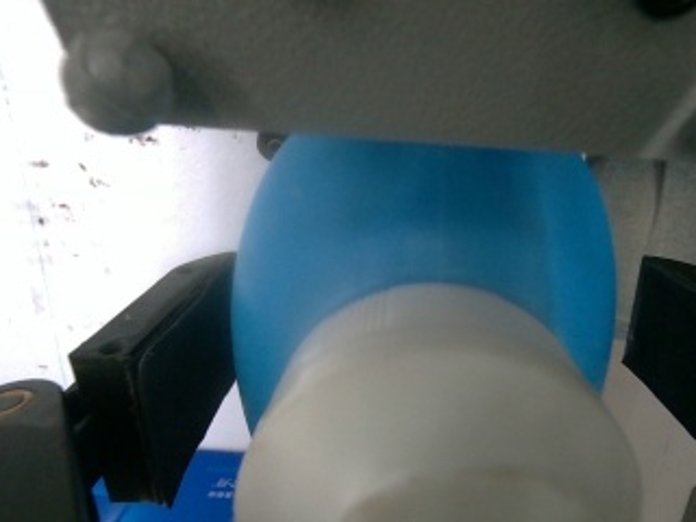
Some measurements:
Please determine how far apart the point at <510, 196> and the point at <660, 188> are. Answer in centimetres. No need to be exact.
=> 33 centimetres.
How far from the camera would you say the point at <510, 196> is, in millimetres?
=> 88 millimetres.
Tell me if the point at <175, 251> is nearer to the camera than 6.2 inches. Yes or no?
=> No.
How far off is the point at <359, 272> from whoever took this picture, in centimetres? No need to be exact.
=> 8 centimetres.
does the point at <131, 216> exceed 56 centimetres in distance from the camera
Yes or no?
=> No.
